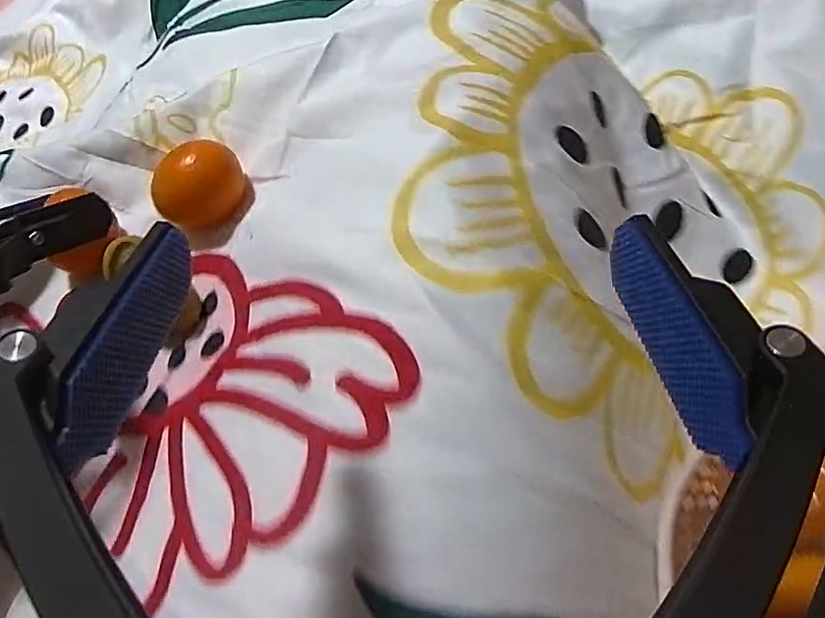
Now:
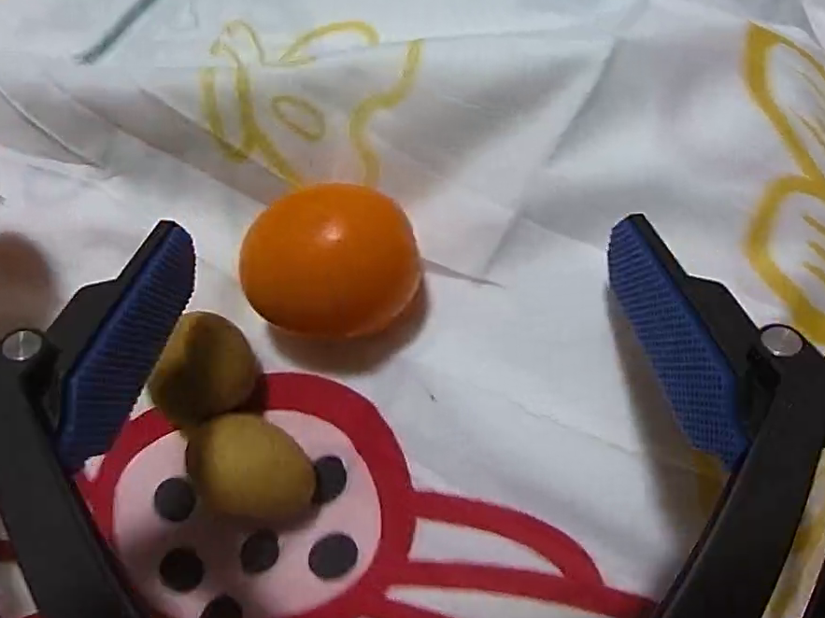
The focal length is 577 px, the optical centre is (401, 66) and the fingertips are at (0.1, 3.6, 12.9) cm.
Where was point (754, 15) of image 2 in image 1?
out of view
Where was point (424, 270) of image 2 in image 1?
[250, 180]
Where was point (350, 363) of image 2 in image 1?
[218, 240]
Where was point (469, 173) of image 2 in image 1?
[266, 126]
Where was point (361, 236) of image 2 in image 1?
[203, 158]
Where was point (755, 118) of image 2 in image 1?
[432, 42]
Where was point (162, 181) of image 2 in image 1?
[117, 179]
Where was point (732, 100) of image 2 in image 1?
[417, 38]
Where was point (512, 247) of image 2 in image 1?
[289, 153]
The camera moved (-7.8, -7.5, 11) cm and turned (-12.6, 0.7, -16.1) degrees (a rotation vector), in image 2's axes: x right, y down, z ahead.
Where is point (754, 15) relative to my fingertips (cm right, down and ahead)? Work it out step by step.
Match in image 1: out of view, so can't triangulate
Depth by eye ~ 22.1 cm
Right of the camera ~ 15.7 cm
Down from the camera ~ -2.3 cm
Offset = (right, down, depth) - fingertips = (15.7, -2.3, 22.1) - (0.1, 3.6, 12.9) = (15.6, -5.9, 9.2) cm
Would closing now pinch that exact spot? no
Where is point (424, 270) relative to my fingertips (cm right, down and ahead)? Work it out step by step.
Match in image 1: (250, 180)
Lens distortion: small
Without the rotation = (250, 180) rotated by (12.6, -0.7, 16.1) degrees = (236, 7)
Parallax in y = 7 - 270 = -263 px
Pixels from centre = 7 - 66 = -59 px
Depth = (focal length * move down - pixels from centre * move ahead) / parallax = (577 * (-7.5) - (-59) * 11) / (-263) = (-4327.5 - (-649)) / (-263) = -3678.5 / (-263) = 14.0 cm
Right of the camera ~ 0.6 cm
Down from the camera ~ 5.2 cm
Offset = (right, down, depth) - fingertips = (0.6, 5.2, 14.0) - (0.1, 3.6, 12.9) = (0.5, 1.6, 1.1) cm
Would closing now pinch that exact spot? maybe
